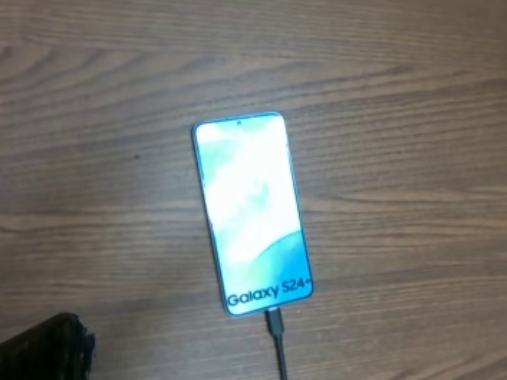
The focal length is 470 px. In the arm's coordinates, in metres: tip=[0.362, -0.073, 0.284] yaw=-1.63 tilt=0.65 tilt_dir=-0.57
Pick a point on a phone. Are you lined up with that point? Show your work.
Phone: at (243, 144)
Where the gripper would land, going straight down: (184, 251)
Gap right in the picture ≈ 0.042 m
Gap up in the picture ≈ 0.088 m
Picture right, in the arm's axes = (cos(yaw), sin(yaw)) = (cos(-1.63), sin(-1.63)) = (-0.059, -0.998)
Picture up, in the arm's axes = (-sin(yaw), cos(yaw)) = (0.998, -0.059)
Move = gap right × picture right + gap up × picture up = 0.042 × (-0.059, -0.998) + 0.088 × (0.998, -0.059) = (0.085, -0.047) m
Target = tip + move = (0.362, -0.073) + (0.085, -0.047) = (0.447, -0.120) m
Distance to move = √(0.085² + (-0.047)²) = 0.097 m
Lined up (within 0.02 m)? 0.097 ≥ 0.02, so no
